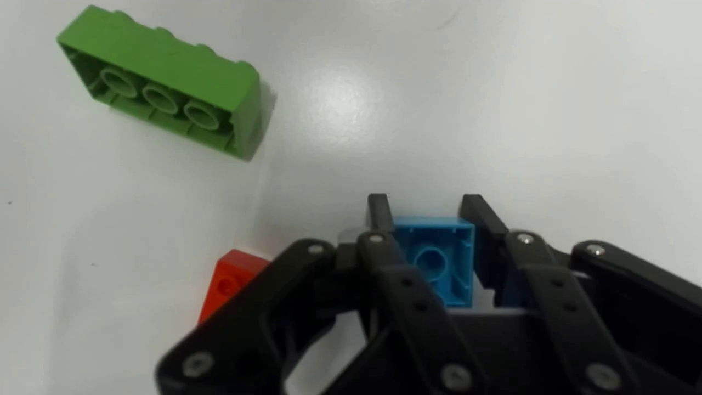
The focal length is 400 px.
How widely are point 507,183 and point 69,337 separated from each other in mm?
200

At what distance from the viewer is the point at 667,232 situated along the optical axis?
6.43 inches

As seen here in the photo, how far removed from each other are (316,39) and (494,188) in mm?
96

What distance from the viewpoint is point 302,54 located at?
16.7cm

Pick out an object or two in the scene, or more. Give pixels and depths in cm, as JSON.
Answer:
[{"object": "blue brick", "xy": [434, 266], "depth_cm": 16.0}, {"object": "green brick", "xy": [159, 65], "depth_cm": 13.3}]

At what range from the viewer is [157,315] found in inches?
6.88

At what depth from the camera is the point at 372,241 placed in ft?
0.408

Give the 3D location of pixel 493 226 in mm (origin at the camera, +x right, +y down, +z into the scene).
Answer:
(50, 10, 140)

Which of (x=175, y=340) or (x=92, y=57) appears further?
(x=175, y=340)

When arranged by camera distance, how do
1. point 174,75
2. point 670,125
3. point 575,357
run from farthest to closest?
point 670,125 → point 174,75 → point 575,357

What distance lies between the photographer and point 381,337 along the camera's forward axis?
0.088m

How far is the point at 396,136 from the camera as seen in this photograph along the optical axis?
0.167 meters

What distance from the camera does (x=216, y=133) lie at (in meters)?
0.161

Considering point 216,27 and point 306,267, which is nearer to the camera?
point 306,267

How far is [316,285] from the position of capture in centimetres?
11.3

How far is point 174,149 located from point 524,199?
14.8 centimetres

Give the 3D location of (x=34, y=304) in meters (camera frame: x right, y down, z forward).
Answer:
(-0.139, 0.047, 0.177)

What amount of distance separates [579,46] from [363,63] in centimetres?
8.7
